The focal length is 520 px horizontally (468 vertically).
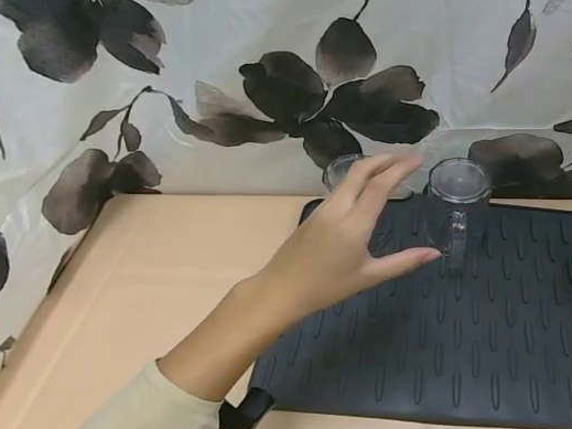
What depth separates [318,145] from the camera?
0.688m

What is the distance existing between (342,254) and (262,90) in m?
0.288

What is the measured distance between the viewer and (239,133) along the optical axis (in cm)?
67.4

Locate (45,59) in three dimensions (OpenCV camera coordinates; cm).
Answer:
(-23.6, -17.6, 57.4)

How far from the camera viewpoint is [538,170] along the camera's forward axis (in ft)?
2.109

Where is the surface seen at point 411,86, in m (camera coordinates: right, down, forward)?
(0.140, -0.161, 0.561)

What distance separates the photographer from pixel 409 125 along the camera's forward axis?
2.057 feet

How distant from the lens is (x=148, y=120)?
71.6 cm

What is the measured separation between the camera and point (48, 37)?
561mm

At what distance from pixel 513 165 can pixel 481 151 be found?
0.189ft

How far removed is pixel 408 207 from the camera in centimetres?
70.6

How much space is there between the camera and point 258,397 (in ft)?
1.521

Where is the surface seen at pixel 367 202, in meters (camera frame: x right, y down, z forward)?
(0.060, -0.010, 0.384)

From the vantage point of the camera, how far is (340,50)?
0.533m
